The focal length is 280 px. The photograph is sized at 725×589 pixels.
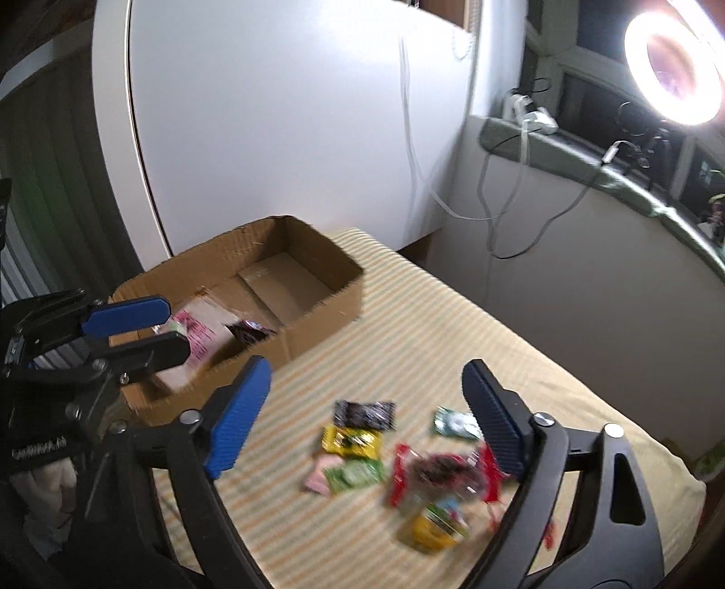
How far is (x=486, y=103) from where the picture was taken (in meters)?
0.540

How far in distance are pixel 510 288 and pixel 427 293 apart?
1.322 ft

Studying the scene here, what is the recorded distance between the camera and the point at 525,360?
0.891 ft

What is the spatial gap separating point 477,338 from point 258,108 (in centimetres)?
36.7

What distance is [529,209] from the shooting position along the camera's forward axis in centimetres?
51.0

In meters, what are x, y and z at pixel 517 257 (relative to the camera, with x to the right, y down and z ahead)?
(0.360, -0.068, 0.585)

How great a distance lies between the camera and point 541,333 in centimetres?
59.9

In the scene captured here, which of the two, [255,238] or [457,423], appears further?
[255,238]

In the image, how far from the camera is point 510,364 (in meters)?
0.269

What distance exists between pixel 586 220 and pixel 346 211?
478 millimetres

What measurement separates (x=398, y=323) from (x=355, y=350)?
0.061 meters

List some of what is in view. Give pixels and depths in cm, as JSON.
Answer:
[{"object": "pink-printed packet", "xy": [200, 331], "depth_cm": 22.4}, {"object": "dark wrapper", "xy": [249, 331], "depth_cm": 21.3}, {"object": "striped cloth", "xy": [453, 326], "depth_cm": 30.8}]

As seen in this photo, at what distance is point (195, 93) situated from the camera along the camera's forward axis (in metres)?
0.198

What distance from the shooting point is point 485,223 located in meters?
0.611

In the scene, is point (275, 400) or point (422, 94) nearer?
point (275, 400)

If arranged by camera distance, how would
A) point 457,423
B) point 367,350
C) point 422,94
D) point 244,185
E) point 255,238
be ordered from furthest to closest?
point 422,94, point 255,238, point 244,185, point 367,350, point 457,423

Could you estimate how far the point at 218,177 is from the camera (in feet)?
0.910

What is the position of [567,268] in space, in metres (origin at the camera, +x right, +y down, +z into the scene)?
(0.444, -0.038, 0.492)
